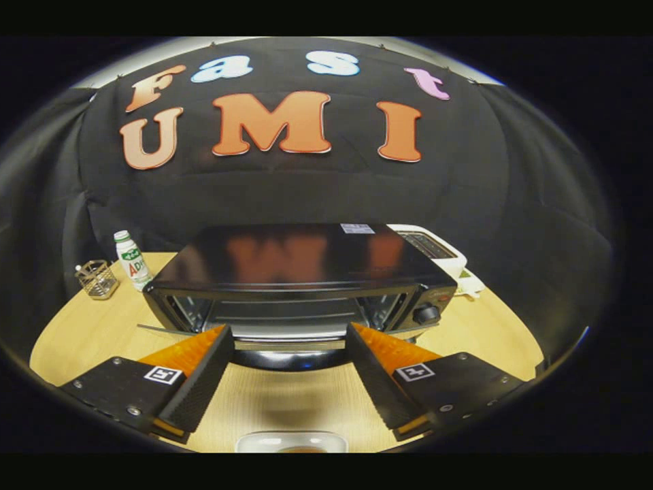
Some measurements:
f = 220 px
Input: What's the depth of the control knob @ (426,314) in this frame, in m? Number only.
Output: 0.238
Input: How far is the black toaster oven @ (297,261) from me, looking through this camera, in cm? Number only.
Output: 25.8
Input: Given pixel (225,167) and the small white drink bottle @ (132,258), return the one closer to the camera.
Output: small white drink bottle @ (132,258)
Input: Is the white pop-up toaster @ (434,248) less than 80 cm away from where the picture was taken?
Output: Yes
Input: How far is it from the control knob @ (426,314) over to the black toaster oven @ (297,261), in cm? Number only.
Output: 17.5
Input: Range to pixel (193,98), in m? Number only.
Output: 0.542
